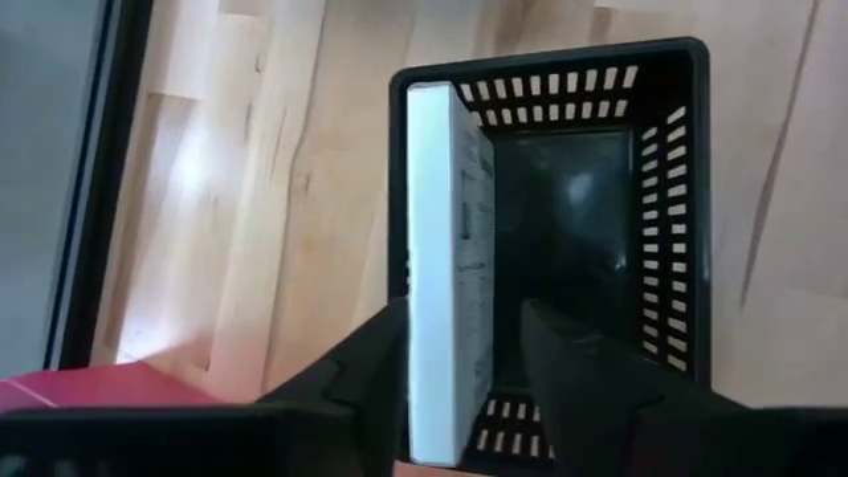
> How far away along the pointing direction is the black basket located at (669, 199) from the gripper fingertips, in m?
0.065
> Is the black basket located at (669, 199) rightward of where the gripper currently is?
yes
